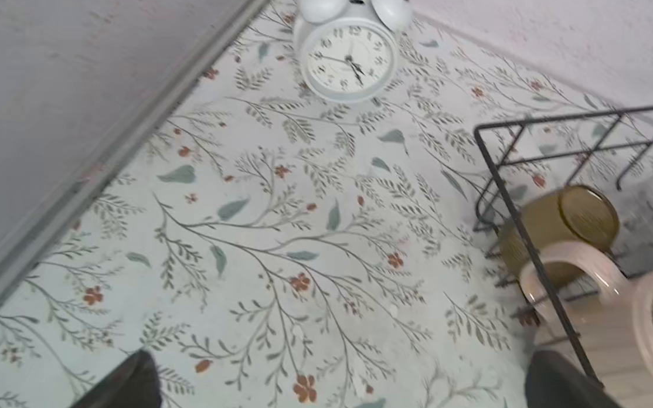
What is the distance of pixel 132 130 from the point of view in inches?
16.16

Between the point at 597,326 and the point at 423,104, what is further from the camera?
the point at 423,104

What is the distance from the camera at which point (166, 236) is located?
356 mm

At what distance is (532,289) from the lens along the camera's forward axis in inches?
11.98

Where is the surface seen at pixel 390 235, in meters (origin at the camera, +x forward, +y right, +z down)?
(0.378, 0.061, 0.026)

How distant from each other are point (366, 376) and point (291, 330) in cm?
6.8

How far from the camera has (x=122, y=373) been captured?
0.093 meters

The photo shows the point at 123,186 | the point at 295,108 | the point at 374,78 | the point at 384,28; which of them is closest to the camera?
the point at 384,28

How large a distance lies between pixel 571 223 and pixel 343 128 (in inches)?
9.20

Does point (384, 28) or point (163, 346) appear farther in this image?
point (384, 28)

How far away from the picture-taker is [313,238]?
368 mm

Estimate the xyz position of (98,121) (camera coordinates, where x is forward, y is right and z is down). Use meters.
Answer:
(0.430, -0.240, -0.085)

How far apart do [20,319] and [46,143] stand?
0.152 m

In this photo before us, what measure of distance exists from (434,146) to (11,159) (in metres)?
0.398

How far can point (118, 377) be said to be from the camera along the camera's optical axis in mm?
92

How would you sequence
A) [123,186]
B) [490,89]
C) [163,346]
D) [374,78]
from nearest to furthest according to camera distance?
[163,346], [123,186], [374,78], [490,89]

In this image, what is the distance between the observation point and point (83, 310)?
12.84 inches

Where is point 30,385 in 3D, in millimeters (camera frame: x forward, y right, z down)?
(304, -201, 114)

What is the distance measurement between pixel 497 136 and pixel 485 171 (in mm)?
52

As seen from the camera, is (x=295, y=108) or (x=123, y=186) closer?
(x=123, y=186)

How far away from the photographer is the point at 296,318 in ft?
1.113

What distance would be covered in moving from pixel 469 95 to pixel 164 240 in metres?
0.368

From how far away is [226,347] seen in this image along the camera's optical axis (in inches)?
12.80
